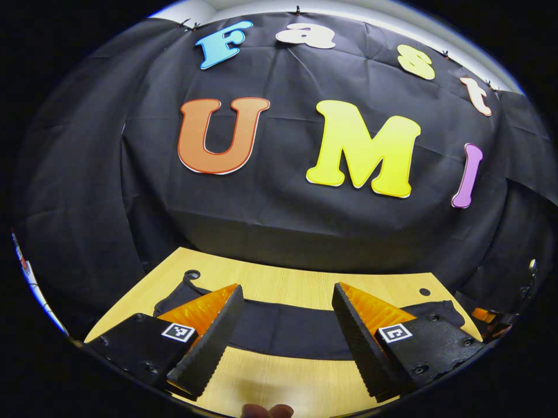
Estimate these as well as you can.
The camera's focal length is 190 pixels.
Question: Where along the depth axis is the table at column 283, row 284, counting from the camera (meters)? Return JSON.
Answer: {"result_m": 0.539}

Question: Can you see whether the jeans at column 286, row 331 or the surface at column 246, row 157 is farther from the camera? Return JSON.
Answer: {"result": "surface at column 246, row 157"}

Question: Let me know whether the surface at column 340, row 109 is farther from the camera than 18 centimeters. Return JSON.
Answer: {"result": true}

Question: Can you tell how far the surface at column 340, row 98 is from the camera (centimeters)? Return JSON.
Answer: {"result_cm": 43.1}

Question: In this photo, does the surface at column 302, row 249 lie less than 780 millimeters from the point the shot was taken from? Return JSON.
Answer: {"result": true}

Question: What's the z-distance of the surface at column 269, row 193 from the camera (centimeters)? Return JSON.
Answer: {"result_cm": 54.0}

